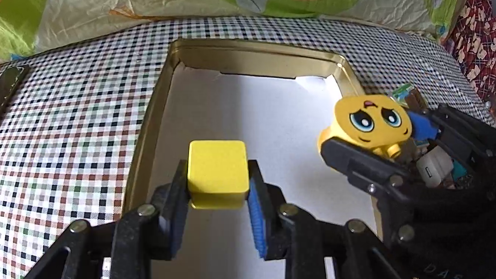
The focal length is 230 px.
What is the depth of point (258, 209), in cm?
8.0
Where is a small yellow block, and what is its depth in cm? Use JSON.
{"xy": [216, 166], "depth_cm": 10.4}
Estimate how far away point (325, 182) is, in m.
0.175
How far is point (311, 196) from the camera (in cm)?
16.7
